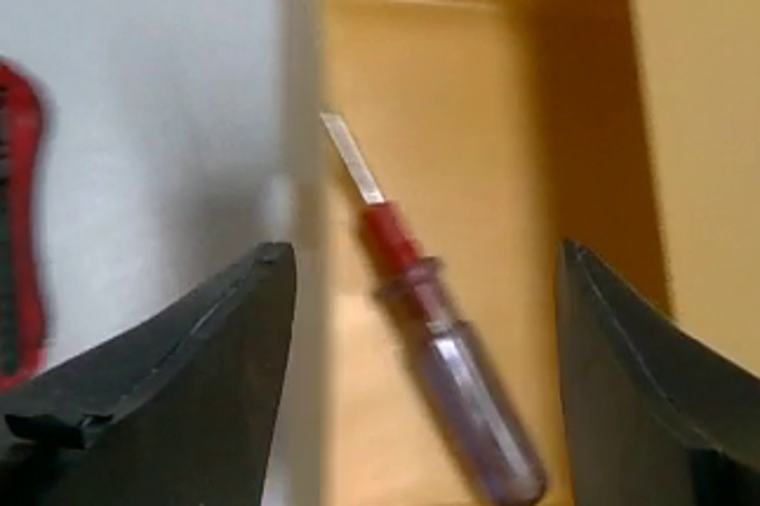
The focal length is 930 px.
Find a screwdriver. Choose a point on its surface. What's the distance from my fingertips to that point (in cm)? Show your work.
Where the fingertips would meet: pixel (422, 267), depth ≈ 14.9 cm
Screwdriver: pixel (464, 391), depth ≈ 28.0 cm
Forward = object depth − fingertip depth = 28.0 − 14.9 = 13.1 cm
Right of the fingertips ≈ 0.7 cm
Down from the fingertips ≈ 5.2 cm
Total distance = √(forward² + right² + down²) = √(13.1² + 0.7² + 5.2²) = 14.1 cm
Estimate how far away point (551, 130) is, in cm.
33.1
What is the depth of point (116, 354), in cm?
9.8
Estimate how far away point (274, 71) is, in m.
0.464
